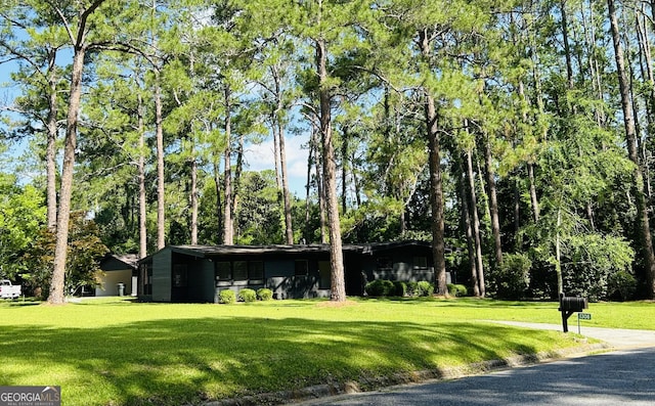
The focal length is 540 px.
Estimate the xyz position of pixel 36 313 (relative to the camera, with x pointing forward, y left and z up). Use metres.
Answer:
(16.89, 9.08, -3.45)

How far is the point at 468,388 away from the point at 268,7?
14218 millimetres

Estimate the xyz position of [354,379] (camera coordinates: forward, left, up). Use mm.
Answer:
(7102, -356, -2321)

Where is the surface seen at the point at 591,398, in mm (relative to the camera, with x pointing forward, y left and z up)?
(5832, -2837, -2104)

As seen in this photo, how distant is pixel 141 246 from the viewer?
115ft

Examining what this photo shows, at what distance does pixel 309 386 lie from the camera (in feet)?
22.0

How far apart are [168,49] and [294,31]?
22.0 ft

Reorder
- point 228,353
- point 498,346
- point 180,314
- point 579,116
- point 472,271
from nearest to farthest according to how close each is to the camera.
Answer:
point 228,353
point 498,346
point 180,314
point 579,116
point 472,271

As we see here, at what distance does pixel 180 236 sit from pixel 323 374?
4517 cm

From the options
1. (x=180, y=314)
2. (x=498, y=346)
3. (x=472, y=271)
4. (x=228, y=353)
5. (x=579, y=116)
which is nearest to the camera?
(x=228, y=353)

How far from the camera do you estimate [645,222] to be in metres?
23.0

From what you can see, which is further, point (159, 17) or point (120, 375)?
point (159, 17)

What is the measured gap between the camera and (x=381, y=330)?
10500mm

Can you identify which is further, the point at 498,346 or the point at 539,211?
the point at 539,211

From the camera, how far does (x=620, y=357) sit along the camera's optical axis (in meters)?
8.96

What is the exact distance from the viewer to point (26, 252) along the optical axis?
2909cm

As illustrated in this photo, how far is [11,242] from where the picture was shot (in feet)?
96.1

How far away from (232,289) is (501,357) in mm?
19312

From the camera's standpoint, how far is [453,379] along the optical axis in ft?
24.6

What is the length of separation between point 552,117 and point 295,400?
18.1 m

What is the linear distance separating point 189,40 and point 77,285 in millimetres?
14006

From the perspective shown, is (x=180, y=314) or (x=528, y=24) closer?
(x=180, y=314)

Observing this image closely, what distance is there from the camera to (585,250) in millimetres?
19266
